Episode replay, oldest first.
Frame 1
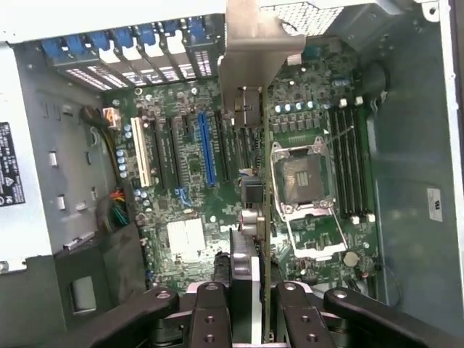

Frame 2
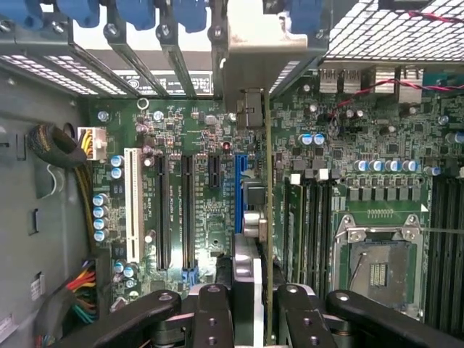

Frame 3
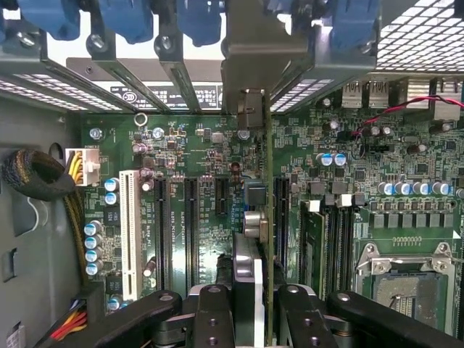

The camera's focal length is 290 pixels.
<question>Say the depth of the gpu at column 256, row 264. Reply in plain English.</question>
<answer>Along the camera's viewing axis, the gpu at column 256, row 264 is 11.3 centimeters out.</answer>
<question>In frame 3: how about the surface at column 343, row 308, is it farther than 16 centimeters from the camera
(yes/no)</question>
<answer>no</answer>
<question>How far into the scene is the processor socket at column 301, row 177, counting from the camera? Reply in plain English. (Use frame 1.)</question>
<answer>Seen from the camera, the processor socket at column 301, row 177 lies at a depth of 36.6 centimeters.</answer>
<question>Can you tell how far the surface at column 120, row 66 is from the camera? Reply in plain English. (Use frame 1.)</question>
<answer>The surface at column 120, row 66 appears at a camera distance of 28.0 centimeters.</answer>
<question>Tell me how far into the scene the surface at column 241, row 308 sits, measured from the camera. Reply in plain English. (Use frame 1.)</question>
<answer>From the lens, the surface at column 241, row 308 is about 11.0 centimeters away.</answer>
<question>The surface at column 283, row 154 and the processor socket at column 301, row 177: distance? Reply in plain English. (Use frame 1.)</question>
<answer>The segment joining the surface at column 283, row 154 and the processor socket at column 301, row 177 has a length of 3.8 centimeters.</answer>
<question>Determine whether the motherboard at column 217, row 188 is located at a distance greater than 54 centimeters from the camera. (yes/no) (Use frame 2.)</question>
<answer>no</answer>
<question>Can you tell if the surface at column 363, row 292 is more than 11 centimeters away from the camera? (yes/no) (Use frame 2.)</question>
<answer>yes</answer>
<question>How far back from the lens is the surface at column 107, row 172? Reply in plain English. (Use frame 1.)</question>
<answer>The camera depth at the surface at column 107, row 172 is 34.4 centimeters.</answer>
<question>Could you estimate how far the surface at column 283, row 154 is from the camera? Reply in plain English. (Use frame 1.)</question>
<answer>The surface at column 283, row 154 appears at a camera distance of 36.2 centimeters.</answer>
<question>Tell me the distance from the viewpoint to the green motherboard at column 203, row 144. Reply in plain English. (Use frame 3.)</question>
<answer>The camera is separated from the green motherboard at column 203, row 144 by 19.6 centimeters.</answer>
